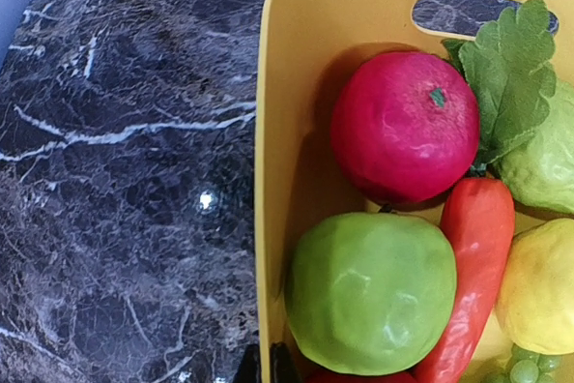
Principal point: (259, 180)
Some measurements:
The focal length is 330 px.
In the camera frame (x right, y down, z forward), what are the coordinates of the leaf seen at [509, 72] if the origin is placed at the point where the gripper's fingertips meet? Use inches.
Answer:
4.4, -4.1, 1.0
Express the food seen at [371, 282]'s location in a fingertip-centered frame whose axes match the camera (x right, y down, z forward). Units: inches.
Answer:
1.5, -0.7, 0.7
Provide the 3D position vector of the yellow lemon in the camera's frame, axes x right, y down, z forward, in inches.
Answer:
5.3, 2.3, 4.5
